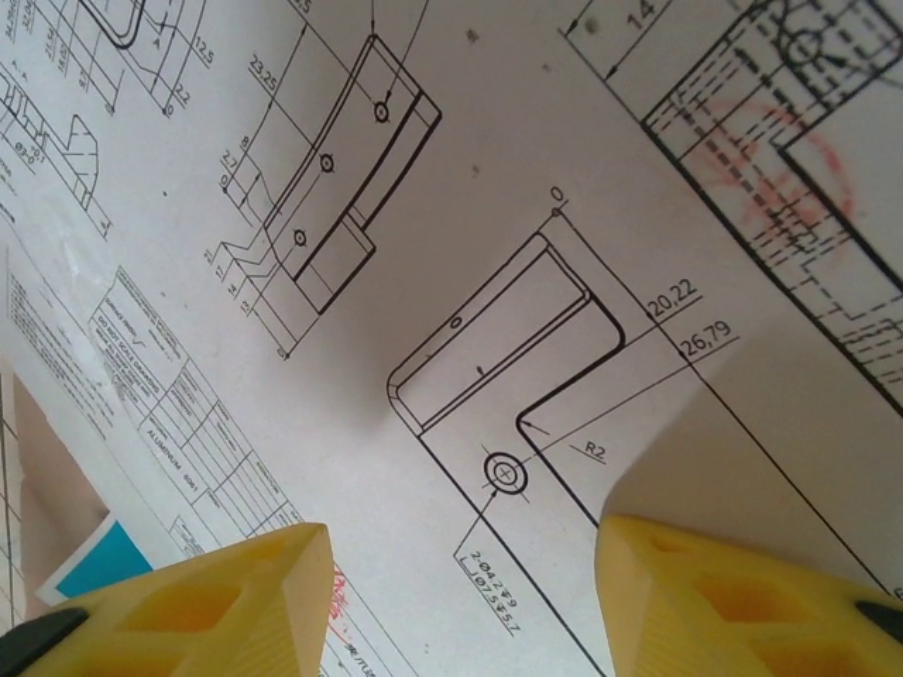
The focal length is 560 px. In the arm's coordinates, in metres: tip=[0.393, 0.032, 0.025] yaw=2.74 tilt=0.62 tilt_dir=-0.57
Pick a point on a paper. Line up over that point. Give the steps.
Paper: at (384, 271)
Where the gripper would land: (490, 522)
Gap right in the picture ≈ -0.021 m
Gap up in the picture ≈ 0.044 m
Picture right, in the arm's axes = (cos(yaw), sin(yaw)) = (cos(2.74), sin(2.74)) = (-0.920, 0.391)
Picture up, in the arm's axes = (-sin(yaw), cos(yaw)) = (-0.391, -0.920)
Move = gap right × picture right + gap up × picture up = -0.021 × (-0.920, 0.391) + 0.044 × (-0.391, -0.920) = (0.002, -0.049) m
New position = tip + move = (0.393, 0.032) + (0.002, -0.049) = (0.395, -0.017) m
Length of the move = √(0.002² + (-0.049)²) = 0.049 m
Lined up to begin with (within 0.02 m)? 0.049 ≥ 0.02, so no
